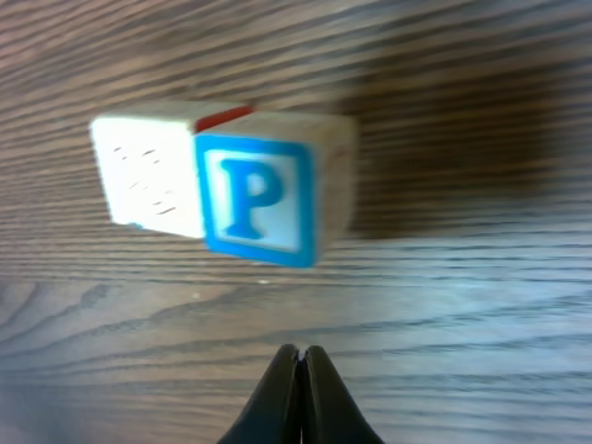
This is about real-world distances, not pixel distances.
Measure the point at [132, 175] to the point at [538, 100], straight line. No need to be exact. Don't use digits.
ten centimetres
Could you tell me how far apart the point at [332, 273] and the point at [301, 279] really are? No need to be exact. Don't use digits.
one centimetre
Of the point at [301, 279] and the point at [538, 100], is the latter farther from the camera?
no
How far is the point at [132, 175] from me, looking through this camera? No need to be exact. Don't use digits.
ten centimetres
Do you think the point at [333, 86] or the point at [332, 273] is closer to the camera?
the point at [333, 86]
